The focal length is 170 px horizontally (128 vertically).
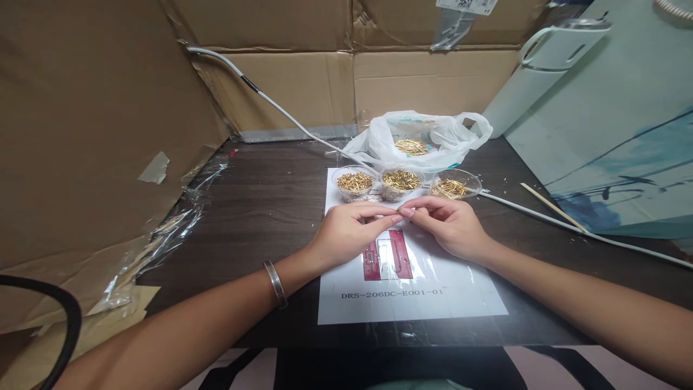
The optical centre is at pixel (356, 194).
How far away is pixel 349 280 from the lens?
20.8 cm

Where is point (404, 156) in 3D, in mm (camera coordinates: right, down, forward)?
(77, -81, 273)

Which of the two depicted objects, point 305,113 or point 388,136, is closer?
point 388,136

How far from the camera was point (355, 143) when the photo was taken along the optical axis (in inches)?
13.00

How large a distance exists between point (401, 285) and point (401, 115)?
370 millimetres

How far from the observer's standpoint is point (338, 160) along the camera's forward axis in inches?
13.67

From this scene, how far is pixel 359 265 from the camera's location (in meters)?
0.219

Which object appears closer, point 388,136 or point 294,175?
point 388,136

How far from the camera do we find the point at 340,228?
0.181 meters

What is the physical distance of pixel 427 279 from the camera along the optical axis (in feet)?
0.688

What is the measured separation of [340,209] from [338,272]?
110 mm

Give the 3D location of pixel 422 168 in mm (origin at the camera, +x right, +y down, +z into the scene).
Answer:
(104, -54, 265)

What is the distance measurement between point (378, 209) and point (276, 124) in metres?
0.324

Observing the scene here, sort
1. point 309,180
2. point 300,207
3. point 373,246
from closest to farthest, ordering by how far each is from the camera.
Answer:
point 373,246, point 300,207, point 309,180

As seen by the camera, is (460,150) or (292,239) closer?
(292,239)

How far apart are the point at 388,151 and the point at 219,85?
0.321 metres

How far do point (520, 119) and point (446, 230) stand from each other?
16.25 inches

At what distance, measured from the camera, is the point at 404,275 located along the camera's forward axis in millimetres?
213

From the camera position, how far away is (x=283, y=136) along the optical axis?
14.70 inches

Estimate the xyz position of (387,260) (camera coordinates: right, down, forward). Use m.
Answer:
(0.041, 0.116, 0.224)

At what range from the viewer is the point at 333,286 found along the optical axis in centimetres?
20.5

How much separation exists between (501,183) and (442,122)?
190 mm

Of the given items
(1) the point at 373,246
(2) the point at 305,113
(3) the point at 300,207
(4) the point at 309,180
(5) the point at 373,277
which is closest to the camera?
(5) the point at 373,277
